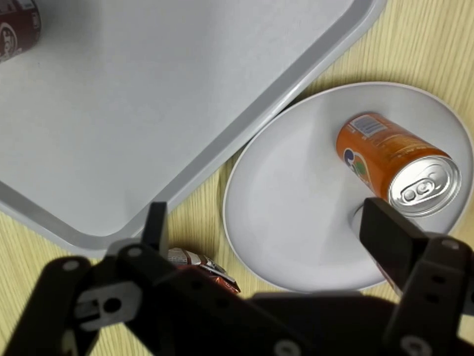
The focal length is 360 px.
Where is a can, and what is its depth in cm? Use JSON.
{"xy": [408, 171], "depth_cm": 26.5}
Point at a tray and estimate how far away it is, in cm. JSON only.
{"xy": [87, 131], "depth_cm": 35.1}
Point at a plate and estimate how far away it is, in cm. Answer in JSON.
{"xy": [296, 194], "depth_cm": 39.2}
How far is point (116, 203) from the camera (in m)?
0.391
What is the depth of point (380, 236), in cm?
14.3
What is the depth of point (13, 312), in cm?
46.9
